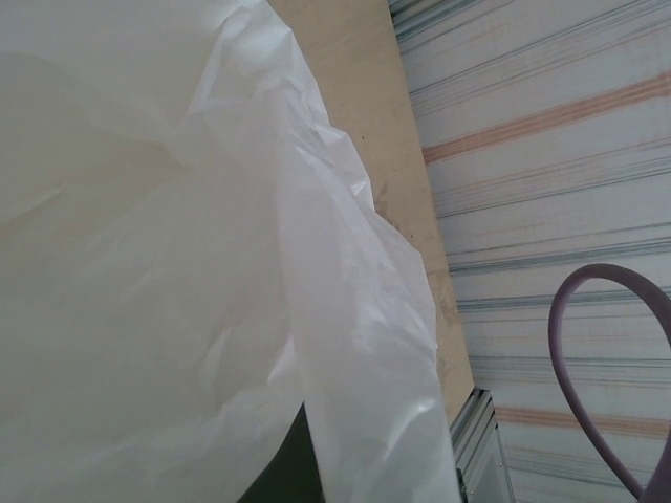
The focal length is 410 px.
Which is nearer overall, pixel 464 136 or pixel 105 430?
pixel 105 430

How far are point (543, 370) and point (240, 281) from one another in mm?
634

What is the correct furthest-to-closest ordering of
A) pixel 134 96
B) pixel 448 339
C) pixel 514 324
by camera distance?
pixel 514 324
pixel 448 339
pixel 134 96

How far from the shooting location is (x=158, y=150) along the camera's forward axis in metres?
0.308

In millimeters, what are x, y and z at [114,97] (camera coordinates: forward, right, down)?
(284, -152, -106)

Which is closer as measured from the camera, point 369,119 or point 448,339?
point 369,119

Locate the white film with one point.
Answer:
(210, 262)

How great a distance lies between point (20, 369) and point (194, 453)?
128mm

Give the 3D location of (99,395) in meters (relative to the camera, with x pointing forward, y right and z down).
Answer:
(0.254, -0.146, 0.092)

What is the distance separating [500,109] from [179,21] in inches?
21.60

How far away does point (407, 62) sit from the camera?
29.30 inches

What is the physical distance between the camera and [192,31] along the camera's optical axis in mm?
300

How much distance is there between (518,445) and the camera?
797mm

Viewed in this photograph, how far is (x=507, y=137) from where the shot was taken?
2.231ft

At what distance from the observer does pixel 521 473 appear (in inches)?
31.73

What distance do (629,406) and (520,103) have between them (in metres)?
0.532

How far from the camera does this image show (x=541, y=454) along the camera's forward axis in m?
0.775

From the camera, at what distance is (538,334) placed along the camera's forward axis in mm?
727

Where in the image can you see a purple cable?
[557,346]
